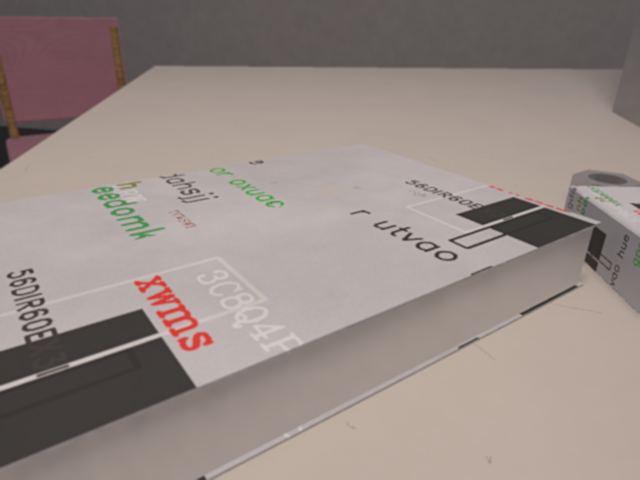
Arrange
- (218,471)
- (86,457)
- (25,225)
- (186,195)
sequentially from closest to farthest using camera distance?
(86,457) → (218,471) → (25,225) → (186,195)

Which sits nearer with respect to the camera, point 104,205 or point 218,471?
point 218,471

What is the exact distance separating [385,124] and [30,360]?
0.430 m

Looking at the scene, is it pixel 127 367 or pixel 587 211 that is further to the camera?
pixel 587 211

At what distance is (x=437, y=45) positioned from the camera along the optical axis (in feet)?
9.821

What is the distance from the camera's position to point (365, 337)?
13.6 centimetres

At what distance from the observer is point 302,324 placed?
5.03 inches

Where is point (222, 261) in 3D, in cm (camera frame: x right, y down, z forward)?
(-3.1, 0.7, 15.8)

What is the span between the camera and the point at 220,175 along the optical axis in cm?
24.0

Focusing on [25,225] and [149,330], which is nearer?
[149,330]

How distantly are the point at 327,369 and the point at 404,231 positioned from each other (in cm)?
7.0

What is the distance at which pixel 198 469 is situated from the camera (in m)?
0.117

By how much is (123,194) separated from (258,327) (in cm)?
11.8

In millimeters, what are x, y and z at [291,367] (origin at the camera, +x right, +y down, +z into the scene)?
(-7, 32, 123)

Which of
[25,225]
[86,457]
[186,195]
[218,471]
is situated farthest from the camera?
[186,195]

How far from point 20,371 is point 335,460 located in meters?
0.076

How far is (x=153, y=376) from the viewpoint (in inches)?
4.28

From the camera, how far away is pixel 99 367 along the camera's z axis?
111mm

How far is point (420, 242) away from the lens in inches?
6.88

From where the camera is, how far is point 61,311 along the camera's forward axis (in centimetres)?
13.1

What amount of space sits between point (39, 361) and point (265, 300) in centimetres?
5.6

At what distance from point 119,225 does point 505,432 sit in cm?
14.5

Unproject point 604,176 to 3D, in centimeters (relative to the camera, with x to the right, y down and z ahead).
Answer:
(17.1, -3.8, 29.8)
